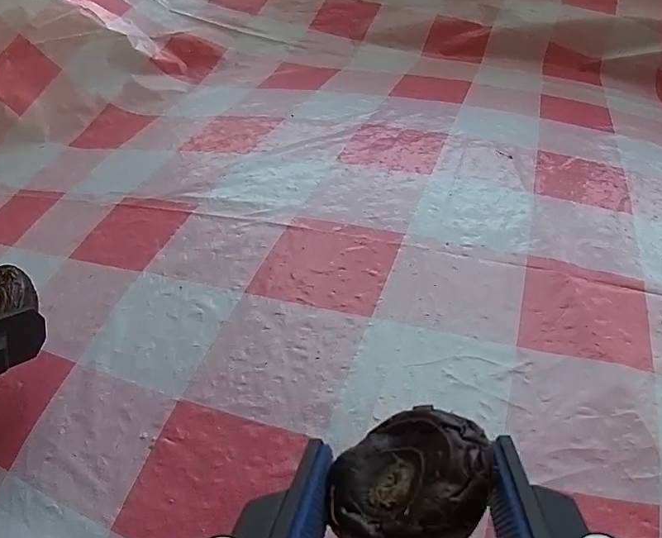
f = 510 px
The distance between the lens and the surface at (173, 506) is 14.5 cm.
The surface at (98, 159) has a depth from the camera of 33.5 cm.
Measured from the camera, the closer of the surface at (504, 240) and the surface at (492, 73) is the surface at (504, 240).
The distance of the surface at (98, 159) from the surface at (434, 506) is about 33.3 cm.
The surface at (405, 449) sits 10.3 cm from the camera.
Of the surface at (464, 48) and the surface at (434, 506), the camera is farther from the surface at (464, 48).
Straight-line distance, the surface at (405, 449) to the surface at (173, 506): 8.7 cm.
